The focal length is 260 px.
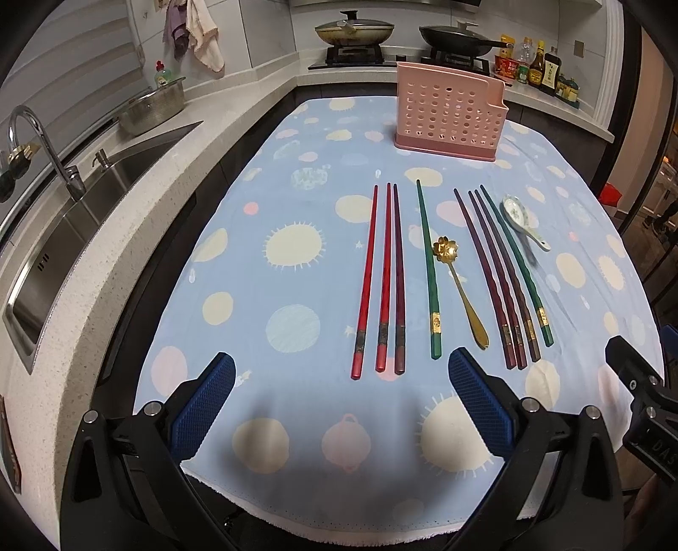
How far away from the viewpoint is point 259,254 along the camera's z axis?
270 mm

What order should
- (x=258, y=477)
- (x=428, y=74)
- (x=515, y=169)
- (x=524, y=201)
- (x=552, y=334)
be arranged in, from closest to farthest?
(x=258, y=477)
(x=552, y=334)
(x=428, y=74)
(x=524, y=201)
(x=515, y=169)

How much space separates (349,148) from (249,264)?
0.257m

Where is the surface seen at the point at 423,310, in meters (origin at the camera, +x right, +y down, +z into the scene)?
(0.073, 0.031, 0.218)

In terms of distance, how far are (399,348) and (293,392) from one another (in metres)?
0.090

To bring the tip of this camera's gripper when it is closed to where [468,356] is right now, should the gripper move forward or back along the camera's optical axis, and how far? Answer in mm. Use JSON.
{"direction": "back", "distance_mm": 33}

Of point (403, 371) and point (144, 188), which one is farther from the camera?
point (144, 188)

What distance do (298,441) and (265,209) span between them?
26.1cm

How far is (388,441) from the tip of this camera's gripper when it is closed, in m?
0.094

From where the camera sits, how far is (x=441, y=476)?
0.440 ft

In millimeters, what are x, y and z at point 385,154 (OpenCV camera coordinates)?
(74, -193, 380)

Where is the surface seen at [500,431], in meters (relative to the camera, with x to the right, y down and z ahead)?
(0.051, 0.050, 0.060)

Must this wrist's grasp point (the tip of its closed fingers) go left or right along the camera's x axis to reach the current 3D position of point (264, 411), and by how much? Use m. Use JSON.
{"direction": "left", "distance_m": 0.057}

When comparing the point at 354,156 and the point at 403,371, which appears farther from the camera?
the point at 354,156

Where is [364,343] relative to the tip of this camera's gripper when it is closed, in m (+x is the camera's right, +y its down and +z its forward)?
(0.020, 0.021, 0.075)

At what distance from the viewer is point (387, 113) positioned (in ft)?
1.577

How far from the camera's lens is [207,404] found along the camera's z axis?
3.19 inches

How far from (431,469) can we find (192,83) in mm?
1166

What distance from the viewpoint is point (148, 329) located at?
0.245 m

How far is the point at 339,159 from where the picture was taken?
372mm

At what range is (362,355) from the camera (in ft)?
0.649

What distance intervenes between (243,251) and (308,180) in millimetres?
138

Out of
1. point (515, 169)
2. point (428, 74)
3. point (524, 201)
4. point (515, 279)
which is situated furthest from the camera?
point (515, 169)

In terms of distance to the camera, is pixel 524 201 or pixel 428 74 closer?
pixel 428 74

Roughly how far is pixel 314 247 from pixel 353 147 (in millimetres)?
224

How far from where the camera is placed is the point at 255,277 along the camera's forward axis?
25.2 centimetres

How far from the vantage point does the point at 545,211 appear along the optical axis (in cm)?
28.8
